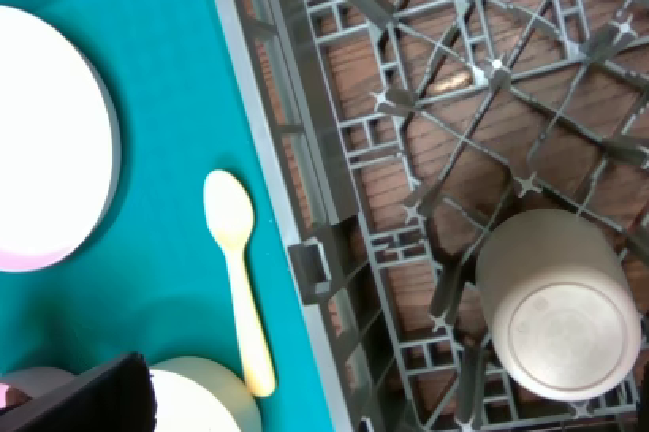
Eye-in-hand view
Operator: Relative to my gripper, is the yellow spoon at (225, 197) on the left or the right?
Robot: left
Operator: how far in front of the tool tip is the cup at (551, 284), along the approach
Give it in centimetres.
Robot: 9.4
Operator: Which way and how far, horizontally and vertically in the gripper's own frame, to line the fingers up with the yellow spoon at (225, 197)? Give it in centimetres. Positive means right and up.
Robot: [-11.2, -7.1]
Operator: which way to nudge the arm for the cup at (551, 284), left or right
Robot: right
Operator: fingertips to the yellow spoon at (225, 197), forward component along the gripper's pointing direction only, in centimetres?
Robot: 23.4
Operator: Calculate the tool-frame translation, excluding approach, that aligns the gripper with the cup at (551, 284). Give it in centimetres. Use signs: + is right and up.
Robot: [6.0, -4.3]
